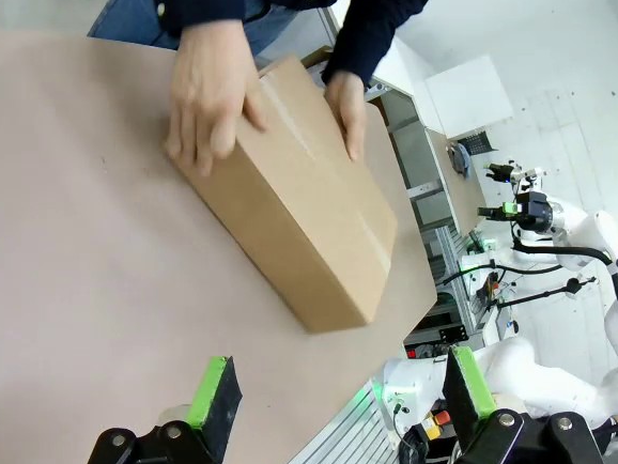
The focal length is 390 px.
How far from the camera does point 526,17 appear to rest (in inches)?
92.63

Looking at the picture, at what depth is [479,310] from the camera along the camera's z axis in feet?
6.551

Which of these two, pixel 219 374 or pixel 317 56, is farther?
pixel 317 56

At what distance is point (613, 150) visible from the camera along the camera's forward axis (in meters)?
2.398

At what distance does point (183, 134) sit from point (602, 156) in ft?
10.789

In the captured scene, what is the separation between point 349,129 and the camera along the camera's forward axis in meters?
0.609

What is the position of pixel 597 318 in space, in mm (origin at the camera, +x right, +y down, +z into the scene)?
(2442, 712, 2589)

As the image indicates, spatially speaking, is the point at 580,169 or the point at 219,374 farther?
the point at 580,169

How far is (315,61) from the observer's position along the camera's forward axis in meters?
2.529

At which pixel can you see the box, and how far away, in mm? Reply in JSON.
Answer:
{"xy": [292, 204], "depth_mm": 448}

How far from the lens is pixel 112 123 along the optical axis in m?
0.395

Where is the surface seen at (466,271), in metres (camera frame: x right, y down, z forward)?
(0.777, 0.189, 1.800)

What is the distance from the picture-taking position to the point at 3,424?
222 mm

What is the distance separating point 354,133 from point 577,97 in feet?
9.813

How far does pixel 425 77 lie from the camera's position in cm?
225.4

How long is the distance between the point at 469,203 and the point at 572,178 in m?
1.324

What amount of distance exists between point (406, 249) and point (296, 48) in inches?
71.94

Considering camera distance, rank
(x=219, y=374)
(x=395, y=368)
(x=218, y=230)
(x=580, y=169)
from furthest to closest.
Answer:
1. (x=580, y=169)
2. (x=395, y=368)
3. (x=218, y=230)
4. (x=219, y=374)
